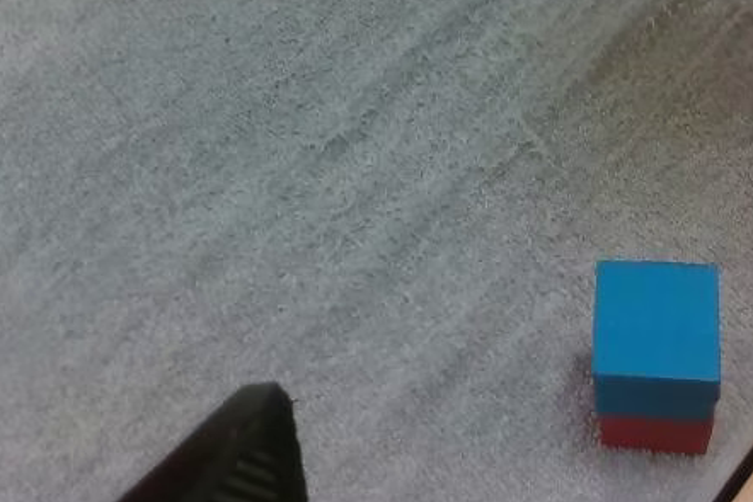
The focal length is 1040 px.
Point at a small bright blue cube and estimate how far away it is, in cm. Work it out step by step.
Position in the image: (658, 317)
Edge pixels: (656, 262), (656, 417)
Size in pixels = 417 - 262 = 155 px
Real size: about 5.0 cm
Depth = focal length * real size / size in pixels = 1040 * 5.0 / 155 = 33.5 cm
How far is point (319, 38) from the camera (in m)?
0.496
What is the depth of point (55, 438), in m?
0.400
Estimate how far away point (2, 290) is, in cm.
43.4
